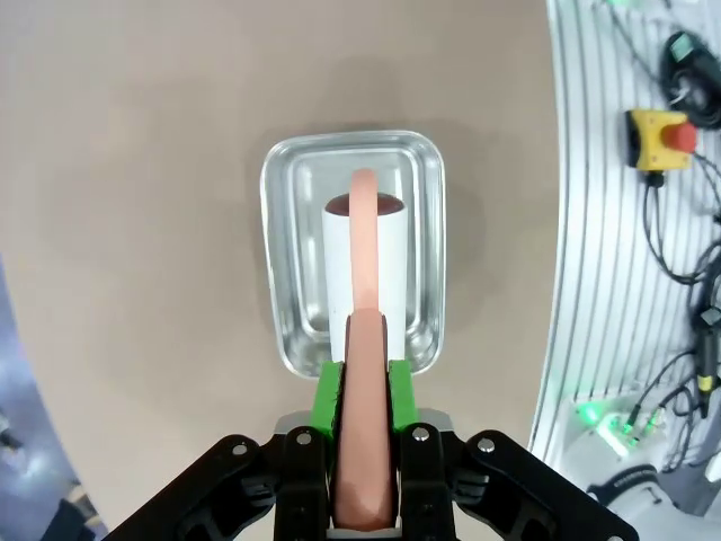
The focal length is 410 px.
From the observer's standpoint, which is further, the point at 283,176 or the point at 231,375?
the point at 231,375

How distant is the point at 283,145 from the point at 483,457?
232 mm

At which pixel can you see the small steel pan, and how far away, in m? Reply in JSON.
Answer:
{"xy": [282, 224], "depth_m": 0.298}

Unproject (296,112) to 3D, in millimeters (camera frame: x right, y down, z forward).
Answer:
(-51, -134, 312)

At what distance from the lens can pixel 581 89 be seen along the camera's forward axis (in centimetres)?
43.4

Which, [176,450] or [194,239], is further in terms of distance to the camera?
[176,450]

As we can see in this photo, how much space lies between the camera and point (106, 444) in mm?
409

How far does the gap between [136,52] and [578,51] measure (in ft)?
1.67

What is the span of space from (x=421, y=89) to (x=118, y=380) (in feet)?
1.36

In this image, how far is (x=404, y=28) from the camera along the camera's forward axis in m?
0.29

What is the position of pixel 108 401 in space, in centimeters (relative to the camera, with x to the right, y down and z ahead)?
(-28.5, 14.2, 39.0)

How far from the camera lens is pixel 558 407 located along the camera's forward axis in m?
0.56

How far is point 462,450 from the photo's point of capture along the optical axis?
0.10m

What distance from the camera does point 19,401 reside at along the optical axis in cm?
144.4

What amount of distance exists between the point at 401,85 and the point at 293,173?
0.12 m

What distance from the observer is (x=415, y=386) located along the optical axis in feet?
1.25

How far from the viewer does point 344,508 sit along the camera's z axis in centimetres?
9.4

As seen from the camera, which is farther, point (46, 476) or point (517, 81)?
point (46, 476)
